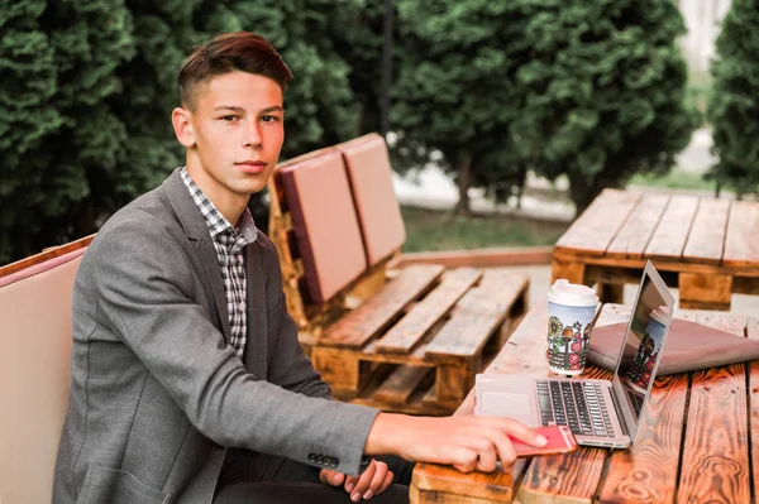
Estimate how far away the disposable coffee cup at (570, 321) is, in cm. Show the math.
Opposite edges: (579, 284), (554, 373)
True size ≈ 22.3 cm
Size in the image = sqrt((579 - 554)^2 + (373 - 284)^2) = 92 px
Focal length ≈ 980 px
Distance from the camera = focal length * true size / size in the image = 980 * 22.3 / 92 = 237.5 cm
